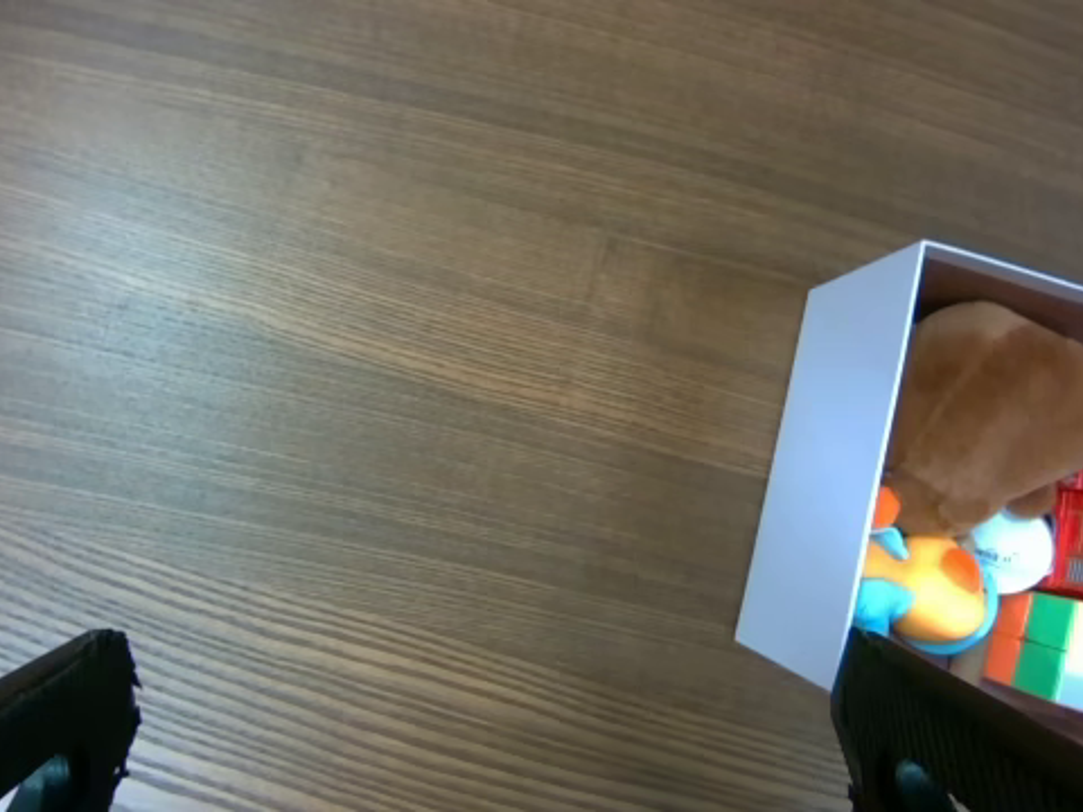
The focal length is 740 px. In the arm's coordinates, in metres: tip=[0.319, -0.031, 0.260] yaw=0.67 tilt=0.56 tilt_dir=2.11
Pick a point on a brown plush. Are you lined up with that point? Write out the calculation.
Brown plush: at (1000, 418)
Where the gripper would land: (439, 530)
Offset right in the picture ~ 0.236 m
Offset up in the picture ~ 0.054 m
Picture right, in the arm's axes = (cos(yaw), sin(yaw)) = (cos(0.67), sin(0.67)) = (0.784, 0.621)
Picture up, in the arm's axes = (-sin(yaw), cos(yaw)) = (-0.621, 0.784)
Move = offset right * picture right + offset up * picture up = 0.236 * (0.784, 0.621) + 0.054 * (-0.621, 0.784) = (0.151, 0.189) m
Goal = tip + move = (0.319, -0.031) + (0.151, 0.189) = (0.470, 0.158) m
Distance to move = sqrt(0.151**2 + 0.189**2) = 0.242 m
Lined up (within 0.02 m)? 0.242 >= 0.02, so no
